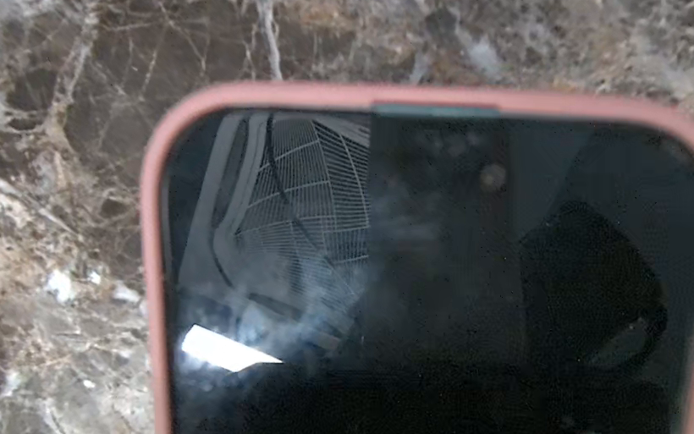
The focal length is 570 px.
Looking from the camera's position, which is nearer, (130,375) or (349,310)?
(349,310)

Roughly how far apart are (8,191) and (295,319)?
0.130 meters

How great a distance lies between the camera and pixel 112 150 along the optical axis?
17.2cm

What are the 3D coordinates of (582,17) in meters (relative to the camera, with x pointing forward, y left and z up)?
(0.149, -0.061, 0.047)

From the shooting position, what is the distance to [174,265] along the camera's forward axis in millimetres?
86

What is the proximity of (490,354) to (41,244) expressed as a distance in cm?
14.4

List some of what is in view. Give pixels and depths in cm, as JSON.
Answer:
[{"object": "phone", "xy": [430, 393], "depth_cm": 8.1}]

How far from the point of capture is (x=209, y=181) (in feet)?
0.281

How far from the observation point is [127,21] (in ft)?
0.566

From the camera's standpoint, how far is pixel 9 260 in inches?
6.98

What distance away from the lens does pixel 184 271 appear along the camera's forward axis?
8.6 centimetres

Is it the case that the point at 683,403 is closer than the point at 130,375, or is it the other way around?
the point at 683,403

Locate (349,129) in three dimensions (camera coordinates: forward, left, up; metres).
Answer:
(0.083, -0.001, 0.011)

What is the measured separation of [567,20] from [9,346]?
7.02 inches

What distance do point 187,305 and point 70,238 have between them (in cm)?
10.3

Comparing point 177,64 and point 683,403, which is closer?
point 683,403

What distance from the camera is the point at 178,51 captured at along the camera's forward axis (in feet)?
0.555

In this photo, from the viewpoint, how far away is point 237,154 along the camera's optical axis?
0.085 metres
